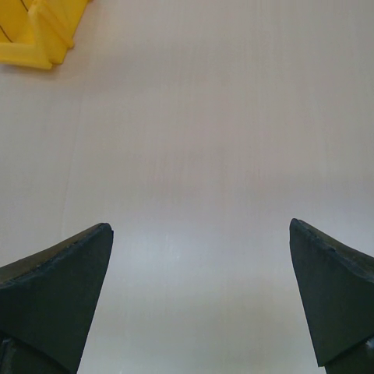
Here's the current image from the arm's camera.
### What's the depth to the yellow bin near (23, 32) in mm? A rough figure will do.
Roughly 497mm from the viewpoint.

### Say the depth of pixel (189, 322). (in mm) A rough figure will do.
314mm.

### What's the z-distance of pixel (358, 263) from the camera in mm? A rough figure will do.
Approximately 87mm.

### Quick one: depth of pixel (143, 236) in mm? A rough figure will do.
Its depth is about 353mm.

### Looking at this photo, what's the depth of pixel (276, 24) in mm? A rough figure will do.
I'd say 393mm.

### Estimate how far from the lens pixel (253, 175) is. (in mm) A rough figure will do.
Pixel (253, 175) sits about 342mm away.

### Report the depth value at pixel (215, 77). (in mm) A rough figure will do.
It's about 392mm away.

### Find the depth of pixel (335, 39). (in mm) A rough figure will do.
Maybe 367mm.

